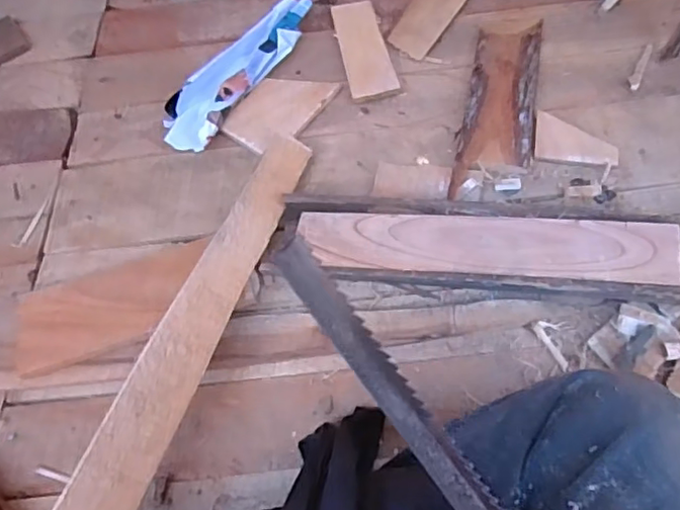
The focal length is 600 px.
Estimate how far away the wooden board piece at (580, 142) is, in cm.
70.8
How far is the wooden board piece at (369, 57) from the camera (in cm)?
81.3
